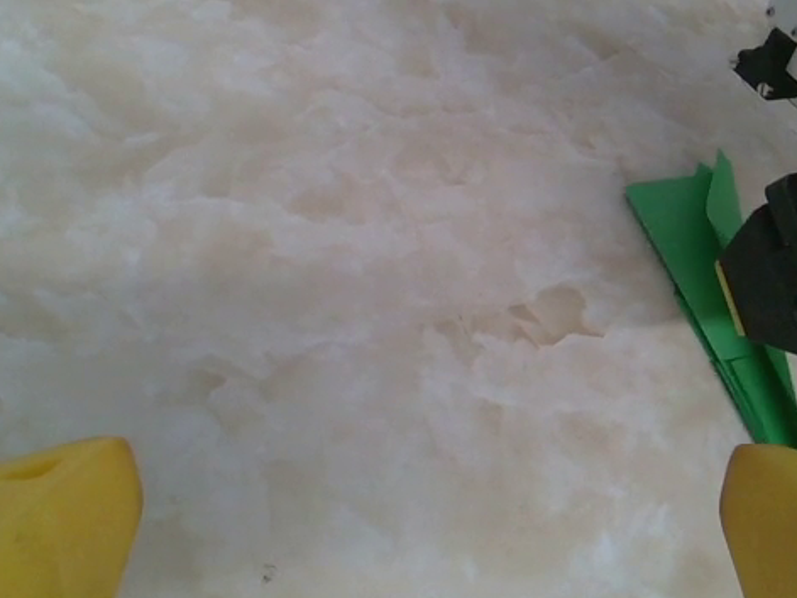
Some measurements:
Camera-to-plane @ (677, 241) range in inches?
Answer:
Looking through the camera, the plane @ (677, 241) is about 13 inches away.
Work out how far left or right the plane @ (677, 241) is from the claw. Give it in inches.
Answer:
To line the gripper up with the plane @ (677, 241), it needs to move 5 inches right.
